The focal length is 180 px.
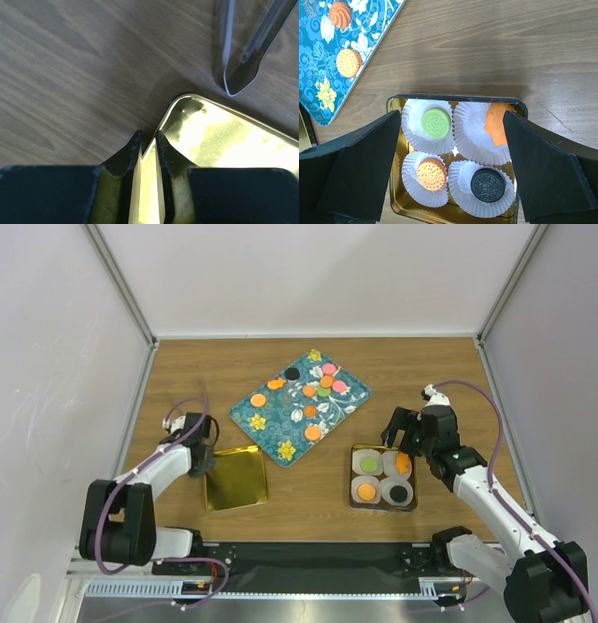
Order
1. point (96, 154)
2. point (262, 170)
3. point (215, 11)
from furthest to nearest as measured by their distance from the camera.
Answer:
point (96, 154) > point (215, 11) > point (262, 170)

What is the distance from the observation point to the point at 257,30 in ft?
0.392

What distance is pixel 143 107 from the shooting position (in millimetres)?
143

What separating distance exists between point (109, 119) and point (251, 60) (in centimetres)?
11.4

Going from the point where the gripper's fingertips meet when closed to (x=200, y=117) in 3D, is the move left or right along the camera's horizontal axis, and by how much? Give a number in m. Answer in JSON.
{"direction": "right", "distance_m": 0.040}

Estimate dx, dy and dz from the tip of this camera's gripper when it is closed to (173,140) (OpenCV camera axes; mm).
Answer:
(21, 5, 2)

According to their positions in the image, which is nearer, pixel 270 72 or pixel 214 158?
pixel 270 72

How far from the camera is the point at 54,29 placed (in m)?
0.123

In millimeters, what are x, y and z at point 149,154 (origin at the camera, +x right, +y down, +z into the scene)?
(-1, 36, 157)

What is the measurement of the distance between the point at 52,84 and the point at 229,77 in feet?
0.432

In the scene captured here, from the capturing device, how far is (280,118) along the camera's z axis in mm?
142

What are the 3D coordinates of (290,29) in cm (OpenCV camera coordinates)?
(9.2, -5.5, 11.9)

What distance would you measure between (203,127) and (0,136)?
0.173 meters

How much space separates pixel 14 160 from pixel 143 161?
119mm

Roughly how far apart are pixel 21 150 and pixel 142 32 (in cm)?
14.6

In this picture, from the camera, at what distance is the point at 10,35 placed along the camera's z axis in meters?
0.125

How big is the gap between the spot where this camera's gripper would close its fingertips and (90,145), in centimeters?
5.2

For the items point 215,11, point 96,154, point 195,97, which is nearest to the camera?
point 215,11

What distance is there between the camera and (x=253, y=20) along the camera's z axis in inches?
4.62

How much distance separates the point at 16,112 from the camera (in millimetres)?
147

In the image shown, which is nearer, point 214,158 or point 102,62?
point 102,62

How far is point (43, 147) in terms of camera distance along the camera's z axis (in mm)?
160

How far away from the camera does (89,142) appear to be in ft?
0.513

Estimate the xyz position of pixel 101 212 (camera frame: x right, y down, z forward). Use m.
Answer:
(-0.011, 0.021, 0.039)

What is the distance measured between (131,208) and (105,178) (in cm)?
3.5

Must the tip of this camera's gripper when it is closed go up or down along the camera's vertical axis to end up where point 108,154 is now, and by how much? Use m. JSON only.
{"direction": "down", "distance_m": 0.019}

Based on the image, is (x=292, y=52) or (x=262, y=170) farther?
(x=292, y=52)
